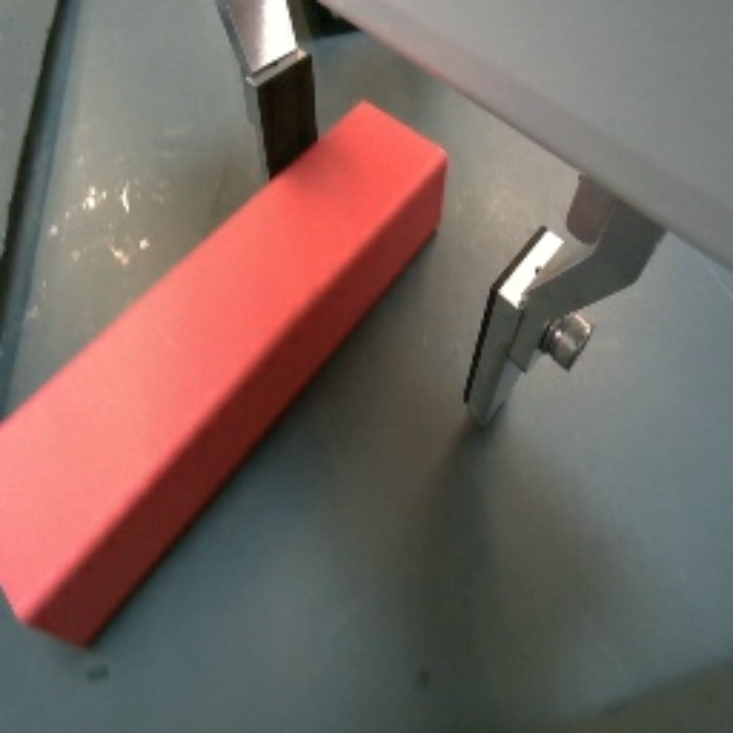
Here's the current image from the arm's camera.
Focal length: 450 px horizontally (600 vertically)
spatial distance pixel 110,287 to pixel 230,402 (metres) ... 0.084
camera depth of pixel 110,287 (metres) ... 0.166
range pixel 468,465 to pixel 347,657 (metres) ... 0.051
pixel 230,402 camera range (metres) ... 0.115
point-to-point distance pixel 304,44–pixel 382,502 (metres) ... 0.197
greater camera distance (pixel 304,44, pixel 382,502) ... pixel 304,44
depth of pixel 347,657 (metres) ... 0.108
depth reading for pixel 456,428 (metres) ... 0.134
